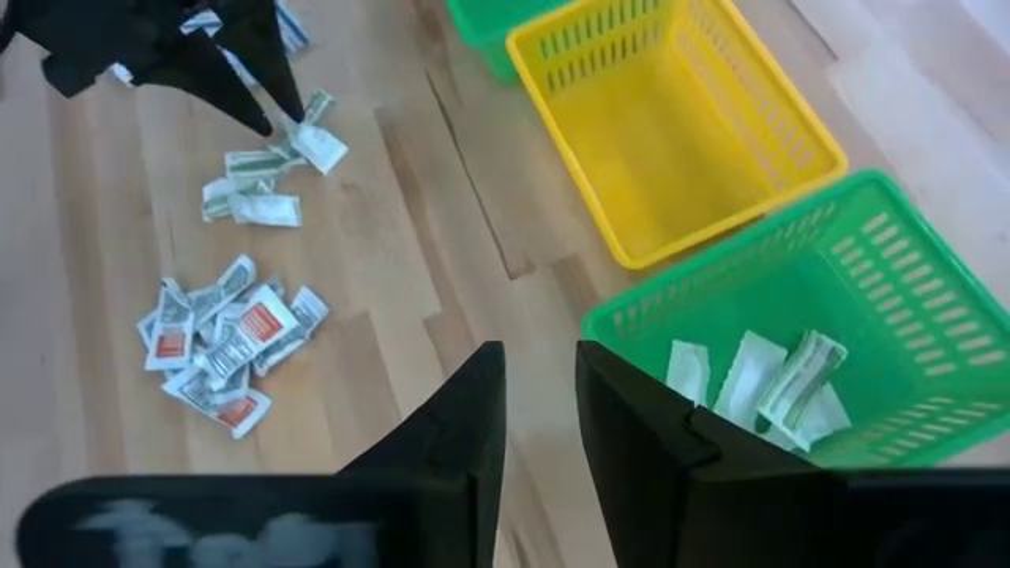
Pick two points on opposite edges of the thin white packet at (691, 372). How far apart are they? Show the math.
Real span ≈ 2.1 cm
Edges: (668, 370), (709, 375)
Span in pixels = sqrt((709 - 668)^2 + (375 - 370)^2) = 41 px
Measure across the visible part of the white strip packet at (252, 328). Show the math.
Real span ≈ 6.0 cm
Edges: (204, 368), (283, 303)
Span in pixels = sqrt((283 - 204)^2 + (368 - 303)^2) = 102 px
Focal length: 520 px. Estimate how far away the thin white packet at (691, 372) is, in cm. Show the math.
Depth = focal length * real span / span in pixels = 520 * 2.1 / 41 = 26.6 cm
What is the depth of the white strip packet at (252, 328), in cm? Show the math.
Depth = focal length * real span / span in pixels = 520 * 6.0 / 102 = 30.6 cm
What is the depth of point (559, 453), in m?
0.272
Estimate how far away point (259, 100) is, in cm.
37.8
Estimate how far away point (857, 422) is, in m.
0.247
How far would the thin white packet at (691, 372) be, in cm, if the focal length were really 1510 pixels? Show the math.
Depth = focal length * real span / span in pixels = 1510 * 2.1 / 41 = 77.3 cm
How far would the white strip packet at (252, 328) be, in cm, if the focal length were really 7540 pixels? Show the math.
Depth = focal length * real span / span in pixels = 7540 * 6.0 / 102 = 443.5 cm
